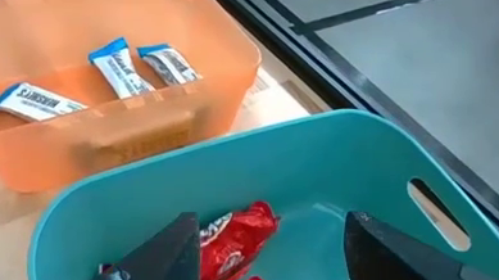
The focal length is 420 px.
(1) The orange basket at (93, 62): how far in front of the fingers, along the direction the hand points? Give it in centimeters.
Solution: Approx. 23.5 cm.
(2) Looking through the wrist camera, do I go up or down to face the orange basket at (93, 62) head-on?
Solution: It's up.
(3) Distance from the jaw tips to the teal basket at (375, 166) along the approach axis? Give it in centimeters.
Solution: 14.7 cm in the pointing direction.
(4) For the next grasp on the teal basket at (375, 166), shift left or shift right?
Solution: Right, that's it.
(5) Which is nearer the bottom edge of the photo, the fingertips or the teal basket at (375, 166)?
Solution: The fingertips are nearer the bottom of the photo than the teal basket at (375, 166).
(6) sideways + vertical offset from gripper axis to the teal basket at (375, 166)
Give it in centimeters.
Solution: It's 7.0 cm to the right and 3.7 cm down in the gripper's frame.
